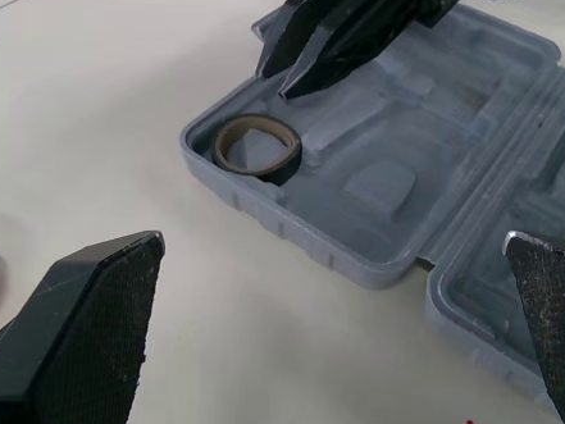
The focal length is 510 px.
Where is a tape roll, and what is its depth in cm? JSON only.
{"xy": [235, 127], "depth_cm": 24.8}
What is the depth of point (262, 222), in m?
0.221
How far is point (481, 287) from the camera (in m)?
0.200
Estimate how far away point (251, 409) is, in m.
0.176
